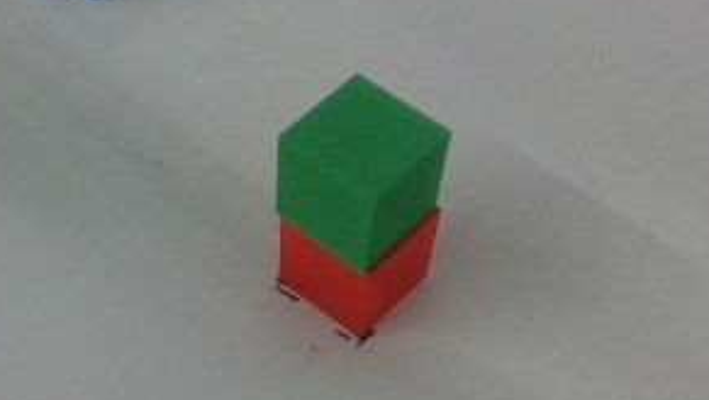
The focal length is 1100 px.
How far is point (59, 37) beyond the green cube at pixel (361, 157) as seen from the camera in centimetres? Just the number.
17.0
What's the difference between how far point (164, 37) is and how far point (381, 318) is from the camera in centimetres? Just the number.
10.6
What's the depth of point (444, 264) in this frame in centimetres? Just the number.
53.3
What's the distance between the green cube at pixel (361, 157) and point (381, 318) in centimetres? Just the number.
10.1
What is the distance between the camera and point (651, 259) in centimetres? Just the number.
55.0
I'm checking: point (222, 169) further than 30 cm from the camera?
Yes
